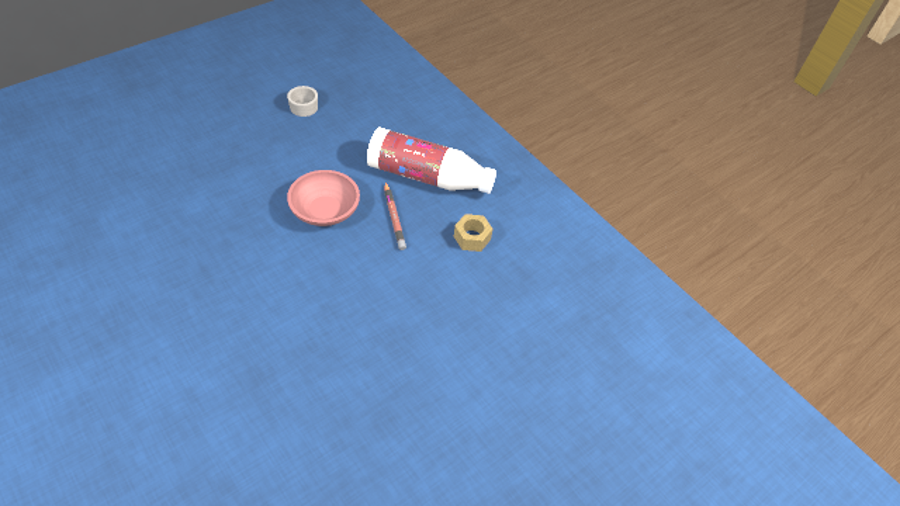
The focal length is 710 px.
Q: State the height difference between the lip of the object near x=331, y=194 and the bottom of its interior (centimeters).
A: 2 cm.
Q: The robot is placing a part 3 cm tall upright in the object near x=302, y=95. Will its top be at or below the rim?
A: No.
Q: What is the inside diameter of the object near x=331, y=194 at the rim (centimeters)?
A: 8 cm.
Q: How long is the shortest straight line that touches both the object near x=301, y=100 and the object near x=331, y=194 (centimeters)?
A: 13 cm.
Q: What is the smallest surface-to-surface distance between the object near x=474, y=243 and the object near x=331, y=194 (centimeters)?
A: 12 cm.
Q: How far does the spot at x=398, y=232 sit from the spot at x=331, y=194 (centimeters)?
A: 10 cm.
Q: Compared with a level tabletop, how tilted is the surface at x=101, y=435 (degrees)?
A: 0°.
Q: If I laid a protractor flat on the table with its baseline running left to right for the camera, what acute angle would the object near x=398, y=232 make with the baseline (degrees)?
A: 76°.
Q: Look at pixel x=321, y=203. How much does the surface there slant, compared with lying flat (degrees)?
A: 2°.
